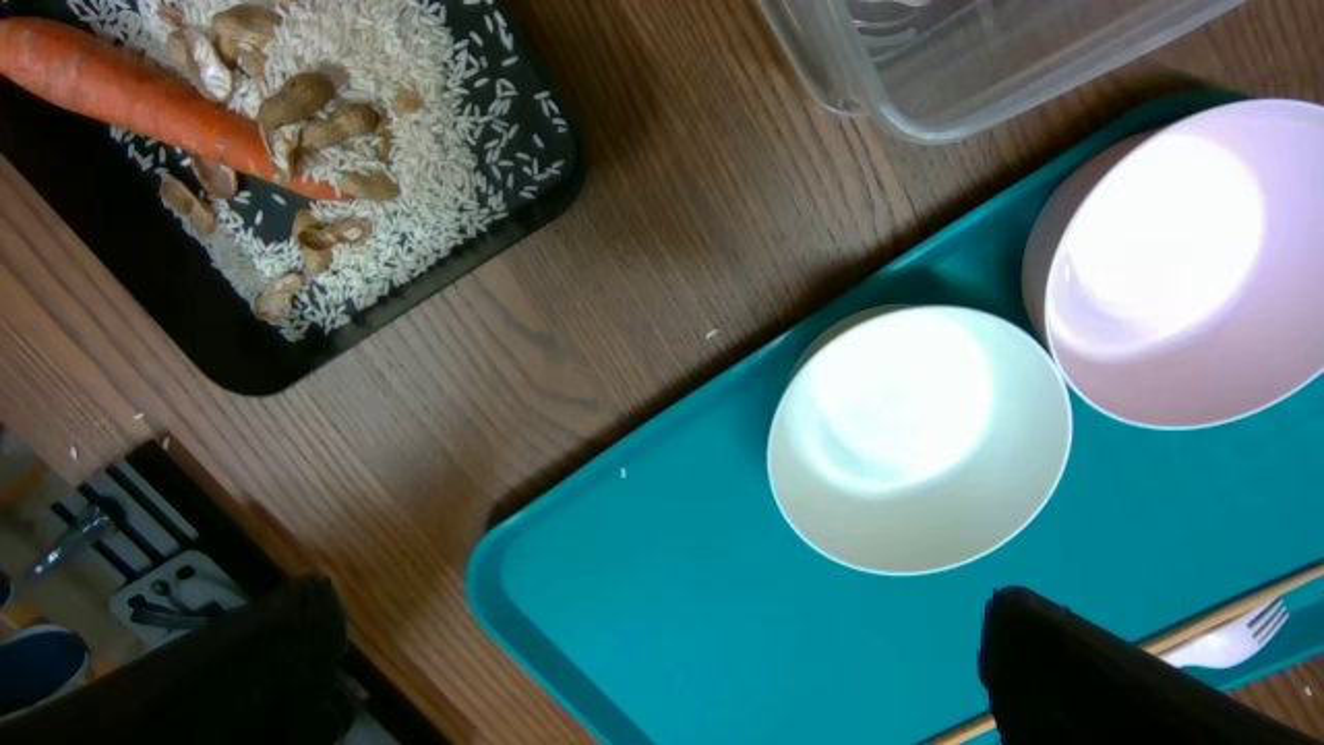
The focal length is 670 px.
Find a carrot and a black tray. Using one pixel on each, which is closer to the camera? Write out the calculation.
Carrot: at (71, 69), depth ≈ 24.5 cm
Black tray: at (56, 145), depth ≈ 27.3 cm
Comparison: 24.5 < 27.3
Closer to the camera: carrot
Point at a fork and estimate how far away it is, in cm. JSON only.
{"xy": [1225, 644], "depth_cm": 34.9}
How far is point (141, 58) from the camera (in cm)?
25.7
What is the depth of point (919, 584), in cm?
35.1
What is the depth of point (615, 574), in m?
0.352
